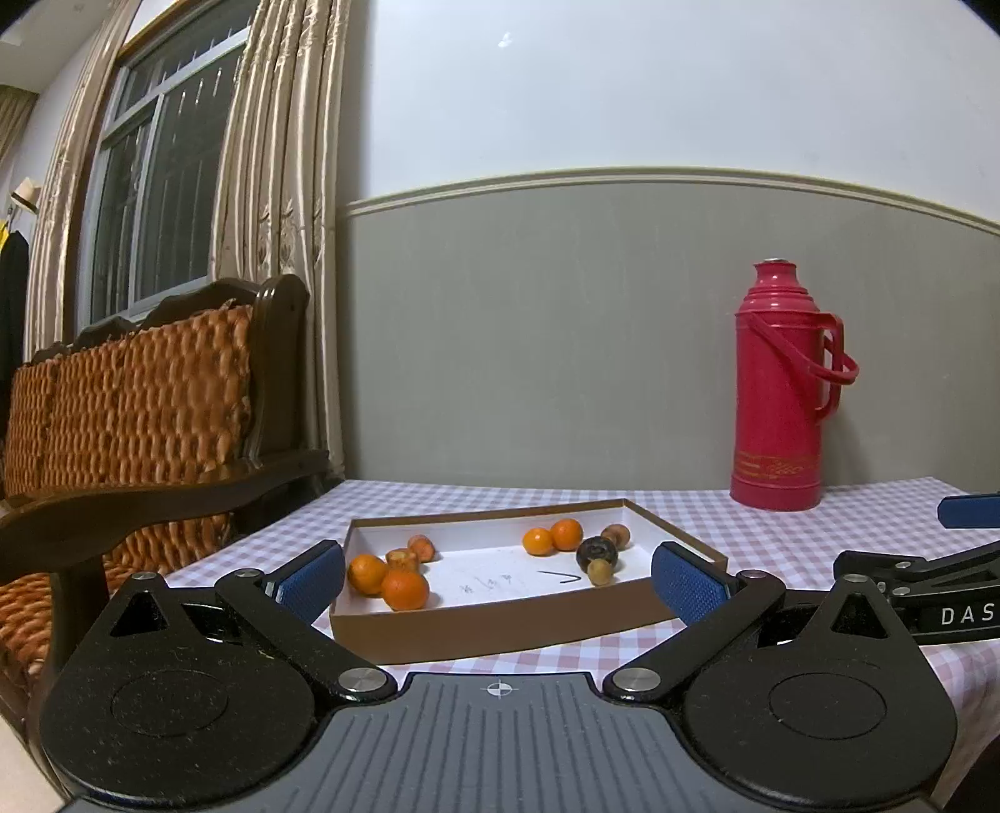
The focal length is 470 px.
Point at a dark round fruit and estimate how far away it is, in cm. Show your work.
Location: (592, 548)
Edges: (576, 556), (616, 549)
Size in the image = sqrt((616 - 576)^2 + (556 - 549)^2) = 41 px
Actual size ≈ 4.1 cm
Distance = focal length * actual size / size in the image = 470 * 4.1 / 41 = 47.0 cm
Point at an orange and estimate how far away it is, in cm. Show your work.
Location: (404, 588)
Edges: (381, 589), (429, 589)
Size in the image = 429 - 381 = 48 px
Actual size ≈ 4.1 cm
Distance = focal length * actual size / size in the image = 470 * 4.1 / 48 = 40.1 cm
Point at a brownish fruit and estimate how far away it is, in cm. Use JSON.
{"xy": [422, 546], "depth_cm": 47.9}
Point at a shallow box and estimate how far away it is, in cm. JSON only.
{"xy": [477, 568], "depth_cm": 46.7}
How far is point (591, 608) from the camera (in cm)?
33.2
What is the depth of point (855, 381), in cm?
66.0
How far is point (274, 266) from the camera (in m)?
0.81
